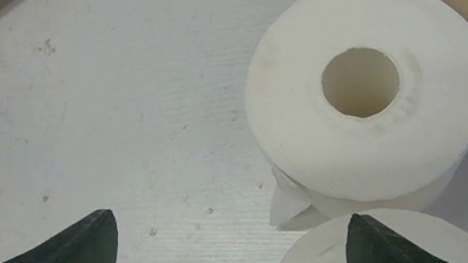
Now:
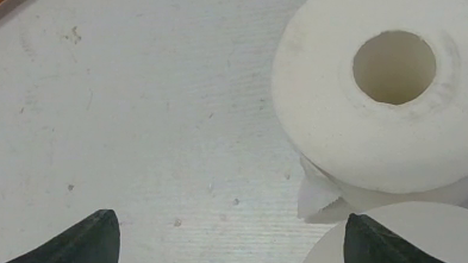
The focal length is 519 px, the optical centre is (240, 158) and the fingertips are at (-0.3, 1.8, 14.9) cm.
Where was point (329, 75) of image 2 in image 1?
[299, 89]
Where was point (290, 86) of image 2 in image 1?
[263, 100]
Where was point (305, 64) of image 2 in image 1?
[276, 79]
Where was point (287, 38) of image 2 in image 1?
[260, 54]
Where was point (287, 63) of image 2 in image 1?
[259, 77]
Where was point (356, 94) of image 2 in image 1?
[325, 107]
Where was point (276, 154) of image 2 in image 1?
[249, 164]
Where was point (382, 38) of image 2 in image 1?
[349, 54]
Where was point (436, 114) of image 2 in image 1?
[399, 126]
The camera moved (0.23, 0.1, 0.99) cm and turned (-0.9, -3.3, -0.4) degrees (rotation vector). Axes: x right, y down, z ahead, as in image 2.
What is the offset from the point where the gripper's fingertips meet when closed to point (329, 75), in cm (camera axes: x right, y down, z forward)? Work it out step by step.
Same point in image 1: (299, 89)
Lens distortion: small
Corrected for the turn = (299, 89) rotated by (0.9, 3.3, 0.4) degrees = (330, 81)
Shift in y = 81 - 75 = 6 px, too small to triangulate
Depth ≈ 23.3 cm
Right of the camera = (x - centre x) * depth / focal length = (329 - 240) * 23.3 / 519 = 4.0 cm
Down from the camera = (y - centre y) * depth / focal length = (75 - 158) * 23.3 / 519 = -3.7 cm
From the fingertips = (right, down, depth) - fingertips = (4.0, -3.7, 23.3) - (-0.3, 1.8, 14.9) = (4.3, -5.5, 8.4) cm
Between the fingers? no
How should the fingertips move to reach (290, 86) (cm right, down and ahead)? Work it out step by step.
Same point in image 1: (263, 100)
Lens distortion: small
Corrected for the turn = (263, 100) rotated by (0.9, 3.3, 0.4) degrees = (294, 92)
Shift in y = 92 - 86 = 6 px, too small to triangulate
Depth ≈ 23.8 cm
Right of the camera = (x - centre x) * depth / focal length = (290 - 240) * 23.8 / 519 = 2.3 cm
Down from the camera = (y - centre y) * depth / focal length = (86 - 158) * 23.8 / 519 = -3.3 cm
From the fingertips = (right, down, depth) - fingertips = (2.3, -3.3, 23.8) - (-0.3, 1.8, 14.9) = (2.6, -5.1, 8.9) cm
Between the fingers? no
